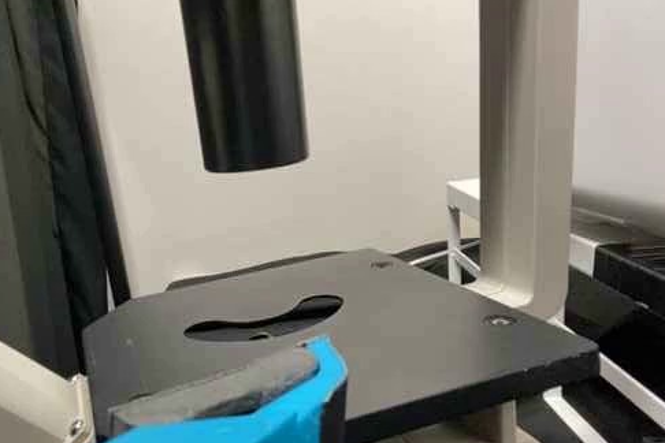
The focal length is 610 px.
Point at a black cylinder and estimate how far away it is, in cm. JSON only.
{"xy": [238, 14], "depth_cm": 22.2}
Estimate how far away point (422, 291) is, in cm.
29.8
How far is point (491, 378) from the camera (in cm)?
21.2
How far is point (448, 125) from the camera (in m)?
0.890
